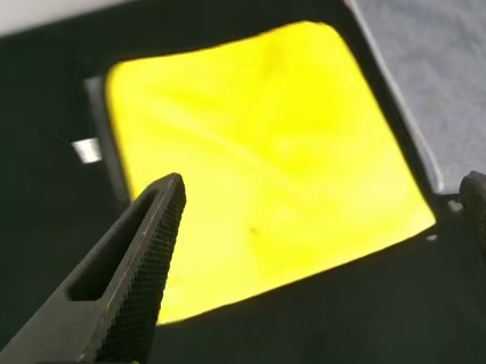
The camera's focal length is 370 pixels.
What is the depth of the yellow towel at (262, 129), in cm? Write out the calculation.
Real size ≈ 26.8 cm
Endpoints: (241, 40), (298, 279)
Apparent size = sqrt((298 - 241)^2 + (279 - 40)^2) = 246 px
Distance = focal length * real size / apparent size = 370 * 26.8 / 246 = 40.3 cm
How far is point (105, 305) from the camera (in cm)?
7.4
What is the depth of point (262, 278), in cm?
34.8
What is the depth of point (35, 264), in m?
0.342
